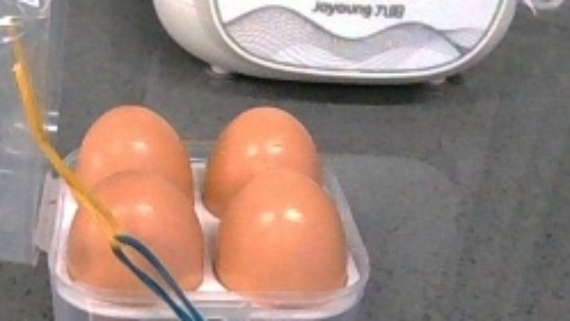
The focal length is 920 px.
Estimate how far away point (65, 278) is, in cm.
27.5
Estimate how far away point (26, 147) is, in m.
0.253
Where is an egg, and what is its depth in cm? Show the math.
Pixel: (259, 141)
Edge pixels: (206, 174), (309, 136)
Size in pixels = √((309 - 206)² + (174 - 136)²) = 110 px
Actual size ≈ 3.8 cm
Distance = focal length × actual size / size in pixels = 920 × 3.8 / 110 = 31.8 cm
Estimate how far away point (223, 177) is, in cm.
31.8
